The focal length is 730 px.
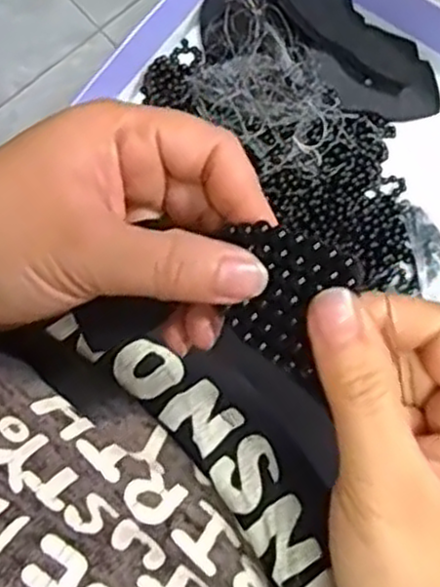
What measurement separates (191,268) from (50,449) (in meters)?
0.070

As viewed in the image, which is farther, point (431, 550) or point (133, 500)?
point (133, 500)

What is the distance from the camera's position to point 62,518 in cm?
21.0

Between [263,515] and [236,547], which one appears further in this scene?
[263,515]

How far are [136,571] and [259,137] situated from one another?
0.926ft

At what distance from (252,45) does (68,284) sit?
26.6 cm

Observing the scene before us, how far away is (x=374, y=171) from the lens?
1.497 ft

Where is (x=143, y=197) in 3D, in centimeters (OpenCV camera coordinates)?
(-2.5, -3.2, 24.0)

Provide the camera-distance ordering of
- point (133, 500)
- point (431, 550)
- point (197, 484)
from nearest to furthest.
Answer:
point (431, 550) < point (133, 500) < point (197, 484)

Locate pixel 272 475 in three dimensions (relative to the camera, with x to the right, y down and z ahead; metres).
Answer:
(0.020, 0.069, 0.297)

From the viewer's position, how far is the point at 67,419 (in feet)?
0.795

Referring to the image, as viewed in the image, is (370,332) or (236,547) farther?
(236,547)

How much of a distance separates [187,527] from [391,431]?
7.4cm

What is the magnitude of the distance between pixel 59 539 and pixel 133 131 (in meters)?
0.118

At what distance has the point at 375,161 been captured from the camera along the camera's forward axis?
457mm

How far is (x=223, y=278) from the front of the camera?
21.8 cm

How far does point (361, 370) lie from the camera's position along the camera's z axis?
209 millimetres

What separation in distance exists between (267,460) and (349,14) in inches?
11.99

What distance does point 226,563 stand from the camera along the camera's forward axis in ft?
0.788

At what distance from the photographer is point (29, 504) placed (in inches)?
8.16

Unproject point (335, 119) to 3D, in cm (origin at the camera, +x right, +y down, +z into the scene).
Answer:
(7.0, -10.6, 43.5)

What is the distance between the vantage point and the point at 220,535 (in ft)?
0.813

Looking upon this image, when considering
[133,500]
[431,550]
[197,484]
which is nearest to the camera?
[431,550]
